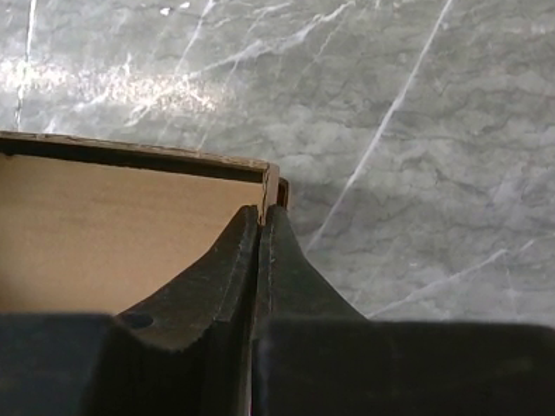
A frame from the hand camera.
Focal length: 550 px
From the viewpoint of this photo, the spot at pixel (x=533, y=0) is 0.265 meters away.
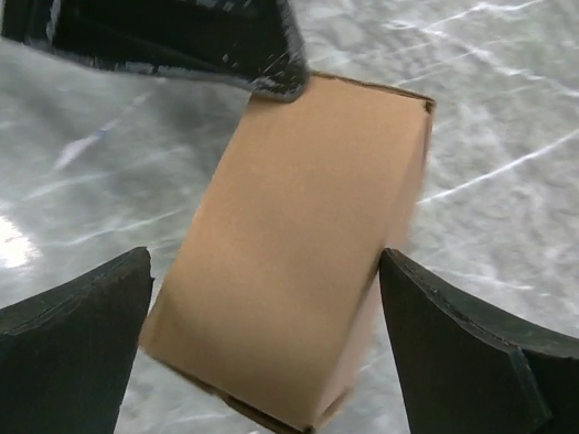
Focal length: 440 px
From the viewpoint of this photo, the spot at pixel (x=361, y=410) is 0.258 meters away.
